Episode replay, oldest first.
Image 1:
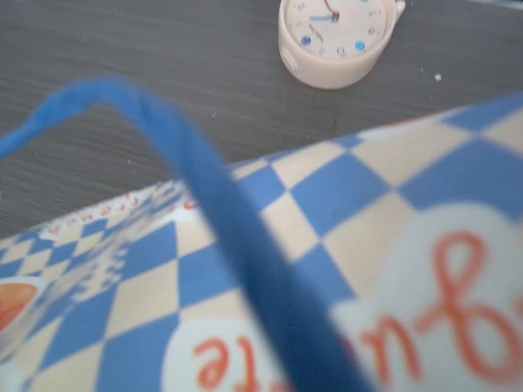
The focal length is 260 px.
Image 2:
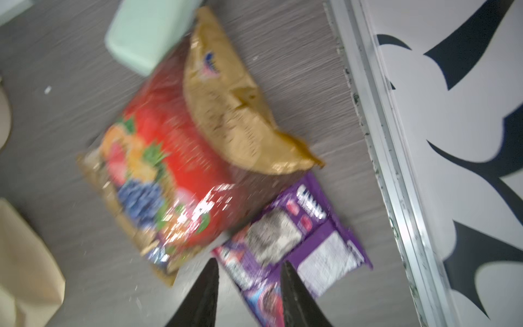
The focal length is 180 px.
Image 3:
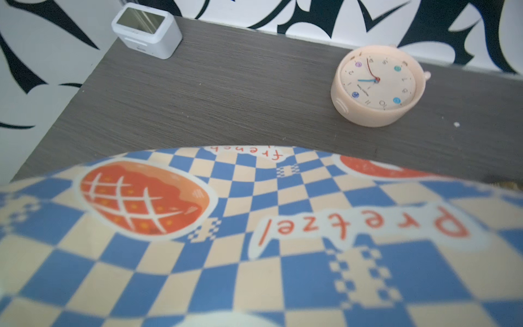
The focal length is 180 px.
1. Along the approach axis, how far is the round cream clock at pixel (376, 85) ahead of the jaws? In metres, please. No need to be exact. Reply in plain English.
0.25 m ahead.
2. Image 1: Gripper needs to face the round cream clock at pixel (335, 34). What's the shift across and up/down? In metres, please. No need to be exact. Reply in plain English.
Move 0.10 m to the right and 0.14 m up to align with the round cream clock at pixel (335, 34).
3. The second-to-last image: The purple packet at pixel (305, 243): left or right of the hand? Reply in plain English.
Easy: right.
